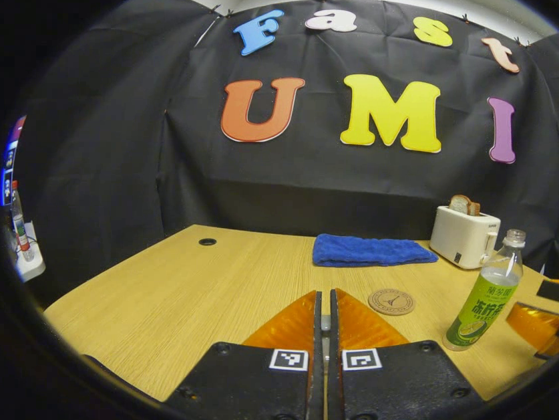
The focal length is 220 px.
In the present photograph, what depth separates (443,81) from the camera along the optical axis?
1.479ft

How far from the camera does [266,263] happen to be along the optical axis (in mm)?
490

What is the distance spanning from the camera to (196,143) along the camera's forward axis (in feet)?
2.347

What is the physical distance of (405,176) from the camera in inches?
22.12

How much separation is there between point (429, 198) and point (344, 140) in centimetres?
34.0

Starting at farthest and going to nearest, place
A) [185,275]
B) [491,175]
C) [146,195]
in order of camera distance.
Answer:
[146,195], [491,175], [185,275]

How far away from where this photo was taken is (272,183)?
26.55 inches

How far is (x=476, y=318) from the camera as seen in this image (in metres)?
0.130

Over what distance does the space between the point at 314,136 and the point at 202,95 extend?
503 millimetres

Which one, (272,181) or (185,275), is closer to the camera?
(185,275)

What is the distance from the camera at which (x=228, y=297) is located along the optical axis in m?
0.344

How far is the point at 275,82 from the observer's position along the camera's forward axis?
0.649m

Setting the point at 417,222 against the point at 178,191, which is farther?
the point at 178,191

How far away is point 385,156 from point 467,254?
1.324ft

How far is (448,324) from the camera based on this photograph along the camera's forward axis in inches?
8.32

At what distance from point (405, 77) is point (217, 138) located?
703 millimetres

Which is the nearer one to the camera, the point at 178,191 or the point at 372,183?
the point at 372,183

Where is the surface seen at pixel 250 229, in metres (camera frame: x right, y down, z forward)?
(-0.100, 0.073, 0.725)

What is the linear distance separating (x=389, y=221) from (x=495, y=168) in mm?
471

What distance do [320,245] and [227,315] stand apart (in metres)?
0.318

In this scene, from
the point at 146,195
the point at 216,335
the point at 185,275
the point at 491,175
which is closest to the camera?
the point at 216,335

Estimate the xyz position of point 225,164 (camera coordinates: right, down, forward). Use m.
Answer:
(-0.191, -0.174, 0.706)

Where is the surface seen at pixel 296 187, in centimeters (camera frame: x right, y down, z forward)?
(5.3, -7.9, 65.6)
